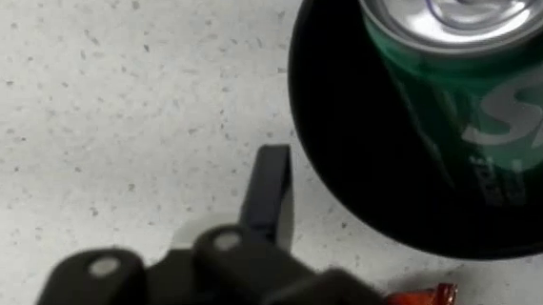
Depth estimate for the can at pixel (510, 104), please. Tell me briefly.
Looking through the camera, the can at pixel (510, 104) is about 16.2 cm away.

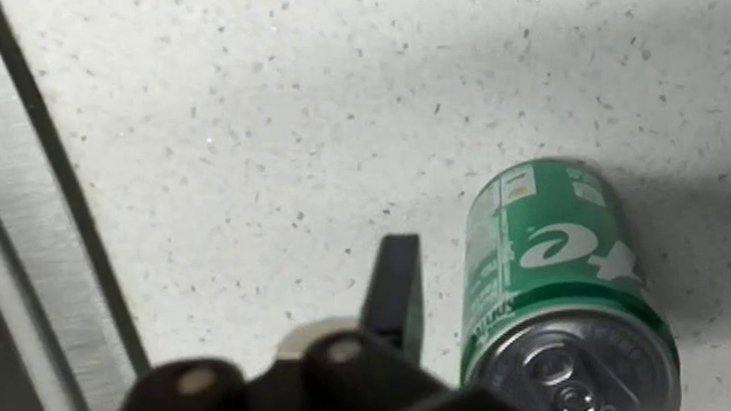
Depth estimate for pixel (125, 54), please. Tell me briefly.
Looking through the camera, pixel (125, 54) is about 29.5 cm away.

